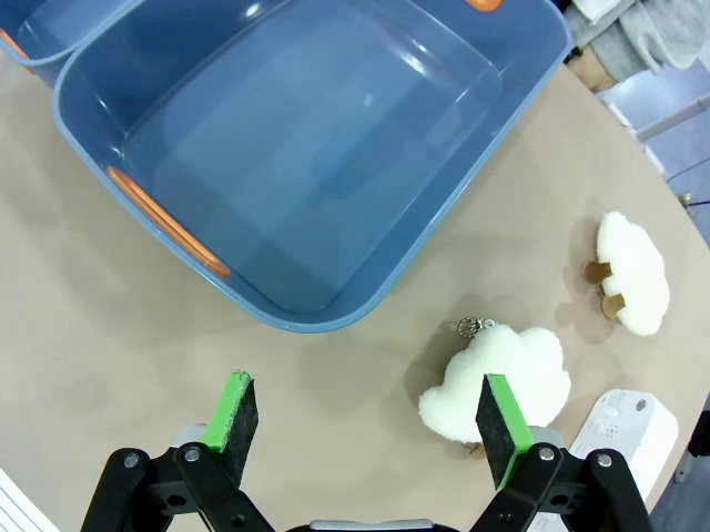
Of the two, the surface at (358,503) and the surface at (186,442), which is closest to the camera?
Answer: the surface at (186,442)
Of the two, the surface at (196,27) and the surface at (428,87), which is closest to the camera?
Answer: the surface at (196,27)
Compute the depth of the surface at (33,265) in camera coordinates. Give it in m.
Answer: roughly 0.219 m
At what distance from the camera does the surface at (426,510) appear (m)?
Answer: roughly 0.245 m
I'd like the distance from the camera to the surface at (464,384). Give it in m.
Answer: roughly 0.227 m
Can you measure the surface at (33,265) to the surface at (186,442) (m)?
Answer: roughly 0.224 m
